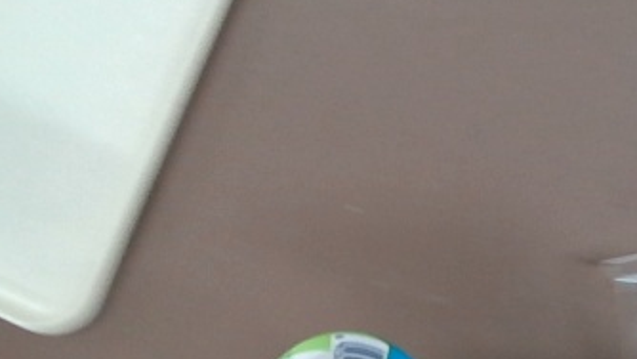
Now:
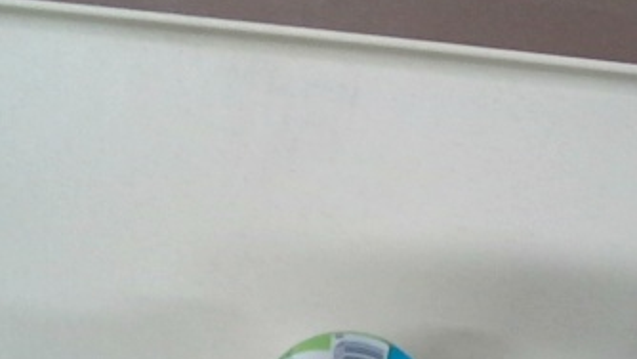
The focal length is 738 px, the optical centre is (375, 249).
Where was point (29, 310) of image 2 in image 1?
out of view
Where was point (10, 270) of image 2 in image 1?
out of view
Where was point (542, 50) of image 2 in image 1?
out of view
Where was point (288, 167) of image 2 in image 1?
out of view
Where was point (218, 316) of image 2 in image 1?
out of view
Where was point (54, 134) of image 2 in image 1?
out of view
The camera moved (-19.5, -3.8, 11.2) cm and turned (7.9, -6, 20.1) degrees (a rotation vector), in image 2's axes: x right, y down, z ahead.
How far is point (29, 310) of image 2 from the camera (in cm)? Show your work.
Match in image 1: out of view, so can't triangulate
Depth by eye ≈ 29.8 cm
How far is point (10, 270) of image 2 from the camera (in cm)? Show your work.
Match in image 1: out of view, so can't triangulate
Depth by eye ≈ 29.5 cm
